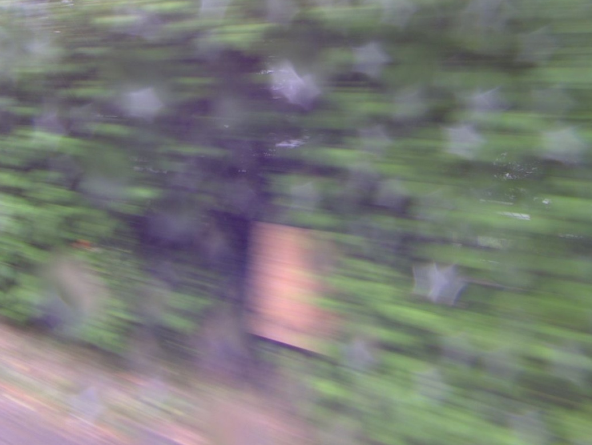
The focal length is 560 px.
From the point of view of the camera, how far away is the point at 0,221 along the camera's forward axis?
3.62 m

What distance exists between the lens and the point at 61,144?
11.4ft

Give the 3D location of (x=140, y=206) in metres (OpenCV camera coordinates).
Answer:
(-1.02, -0.10, 3.60)

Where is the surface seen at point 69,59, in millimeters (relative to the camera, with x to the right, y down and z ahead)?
(-1526, -1052, 3644)

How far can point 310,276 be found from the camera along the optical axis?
3.37 meters

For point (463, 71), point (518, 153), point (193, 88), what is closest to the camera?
point (518, 153)

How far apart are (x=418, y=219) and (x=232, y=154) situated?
4.51 feet

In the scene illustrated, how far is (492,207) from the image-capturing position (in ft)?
8.25

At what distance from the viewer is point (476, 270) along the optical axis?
260 cm

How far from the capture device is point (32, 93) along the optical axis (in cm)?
353

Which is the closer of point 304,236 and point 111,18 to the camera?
point 111,18

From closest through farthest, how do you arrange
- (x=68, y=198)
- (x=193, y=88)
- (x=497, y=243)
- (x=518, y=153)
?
(x=518, y=153) < (x=497, y=243) < (x=193, y=88) < (x=68, y=198)

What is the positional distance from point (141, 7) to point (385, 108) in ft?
4.41

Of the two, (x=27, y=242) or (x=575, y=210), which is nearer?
(x=575, y=210)

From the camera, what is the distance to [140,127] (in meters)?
3.80

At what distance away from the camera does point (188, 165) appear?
4286mm

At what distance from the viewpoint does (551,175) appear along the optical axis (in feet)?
8.81

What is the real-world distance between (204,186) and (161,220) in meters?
1.16

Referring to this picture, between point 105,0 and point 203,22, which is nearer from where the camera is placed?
point 105,0

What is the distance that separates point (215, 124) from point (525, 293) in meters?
2.17

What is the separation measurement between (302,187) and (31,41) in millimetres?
2129

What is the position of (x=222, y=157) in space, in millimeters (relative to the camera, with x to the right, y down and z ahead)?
(-521, -445, 3924)

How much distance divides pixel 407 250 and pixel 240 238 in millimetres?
2025
